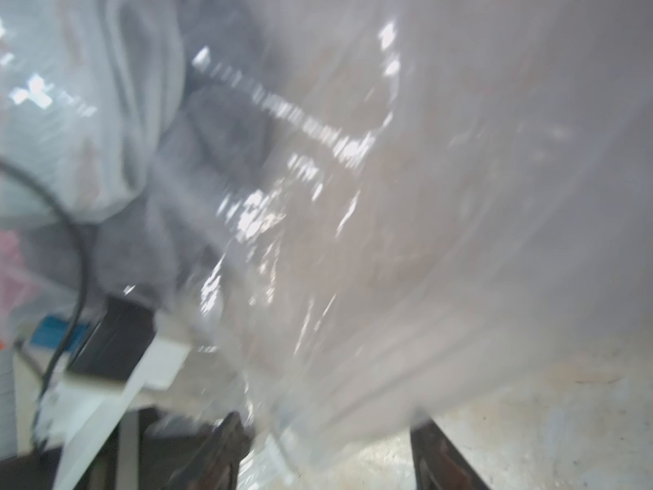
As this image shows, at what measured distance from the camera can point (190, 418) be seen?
17.4 centimetres

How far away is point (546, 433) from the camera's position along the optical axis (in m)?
0.121

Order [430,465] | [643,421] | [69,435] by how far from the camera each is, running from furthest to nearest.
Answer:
[69,435] → [643,421] → [430,465]

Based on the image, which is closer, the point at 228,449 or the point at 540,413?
the point at 228,449

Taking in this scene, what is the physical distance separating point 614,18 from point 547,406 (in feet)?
0.483

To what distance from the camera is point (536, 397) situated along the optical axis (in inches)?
4.85

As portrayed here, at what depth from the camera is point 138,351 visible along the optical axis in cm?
12.5

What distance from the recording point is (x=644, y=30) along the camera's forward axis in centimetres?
10.0

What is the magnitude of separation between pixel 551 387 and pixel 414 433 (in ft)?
0.280

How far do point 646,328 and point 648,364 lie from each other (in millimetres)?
13

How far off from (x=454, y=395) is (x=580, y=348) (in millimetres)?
58

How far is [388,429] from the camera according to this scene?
6.08 inches

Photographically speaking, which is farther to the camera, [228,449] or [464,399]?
[464,399]

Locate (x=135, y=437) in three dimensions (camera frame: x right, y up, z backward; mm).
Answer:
(-107, -100, -150)

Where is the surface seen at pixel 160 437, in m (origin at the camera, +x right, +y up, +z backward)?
(-0.096, -0.104, -0.155)

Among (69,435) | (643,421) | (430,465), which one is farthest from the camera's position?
(69,435)

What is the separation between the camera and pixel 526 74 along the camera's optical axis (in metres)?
0.108

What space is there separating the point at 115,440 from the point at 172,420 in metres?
0.028

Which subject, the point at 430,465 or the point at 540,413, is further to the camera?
the point at 540,413

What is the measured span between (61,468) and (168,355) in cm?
7.0

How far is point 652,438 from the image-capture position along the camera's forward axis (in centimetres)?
10.4

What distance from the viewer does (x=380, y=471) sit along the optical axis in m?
0.159

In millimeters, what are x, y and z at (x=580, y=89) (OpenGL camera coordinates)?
(96, 55, -105)
